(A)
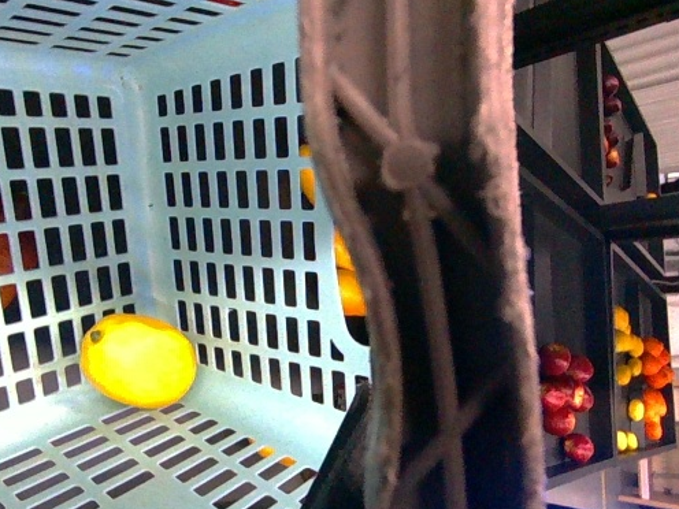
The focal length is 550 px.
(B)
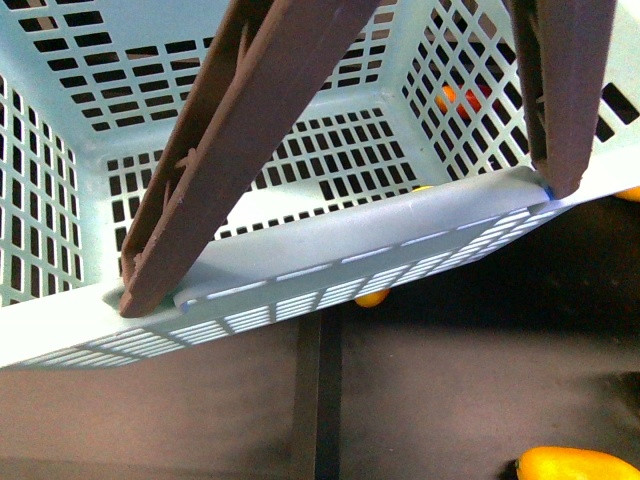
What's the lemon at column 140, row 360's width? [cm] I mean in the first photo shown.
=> 6.7
